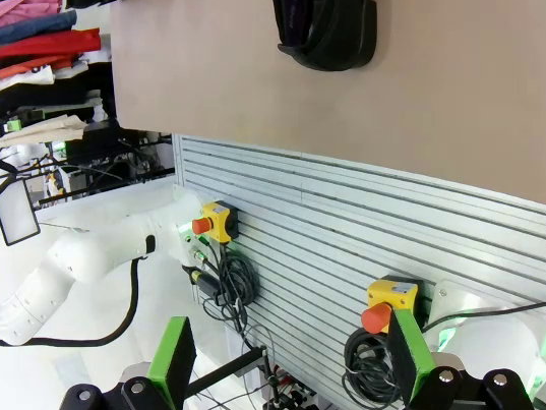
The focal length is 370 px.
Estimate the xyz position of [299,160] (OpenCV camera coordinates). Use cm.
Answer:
(4.9, -8.3, 67.9)

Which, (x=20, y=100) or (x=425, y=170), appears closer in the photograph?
(x=425, y=170)

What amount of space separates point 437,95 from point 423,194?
21.3cm

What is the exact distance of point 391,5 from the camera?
322 millimetres

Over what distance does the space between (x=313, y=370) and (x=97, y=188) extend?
309.2 centimetres

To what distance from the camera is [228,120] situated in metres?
0.580

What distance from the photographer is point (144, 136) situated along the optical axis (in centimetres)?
313.1

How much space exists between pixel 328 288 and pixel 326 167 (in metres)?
0.239

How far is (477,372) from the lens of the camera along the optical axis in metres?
0.434

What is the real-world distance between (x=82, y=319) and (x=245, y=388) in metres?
0.701

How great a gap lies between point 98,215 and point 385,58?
135.9cm

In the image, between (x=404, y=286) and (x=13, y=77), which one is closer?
(x=404, y=286)

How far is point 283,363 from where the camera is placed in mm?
902

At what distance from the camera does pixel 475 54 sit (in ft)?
0.906

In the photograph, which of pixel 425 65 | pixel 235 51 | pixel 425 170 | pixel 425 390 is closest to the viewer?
pixel 425 390

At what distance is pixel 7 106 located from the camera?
4.793 ft

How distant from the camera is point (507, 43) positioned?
0.818 feet

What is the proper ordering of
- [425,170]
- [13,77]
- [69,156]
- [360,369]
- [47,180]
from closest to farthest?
1. [425,170]
2. [360,369]
3. [13,77]
4. [69,156]
5. [47,180]

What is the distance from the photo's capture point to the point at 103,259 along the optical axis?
30.36 inches

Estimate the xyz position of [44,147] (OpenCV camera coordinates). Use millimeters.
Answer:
(-1924, -497, 2669)

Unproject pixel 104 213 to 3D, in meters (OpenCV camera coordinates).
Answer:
(-0.701, 0.030, 1.427)

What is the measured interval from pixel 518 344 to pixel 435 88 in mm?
360

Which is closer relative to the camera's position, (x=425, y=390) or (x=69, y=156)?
(x=425, y=390)
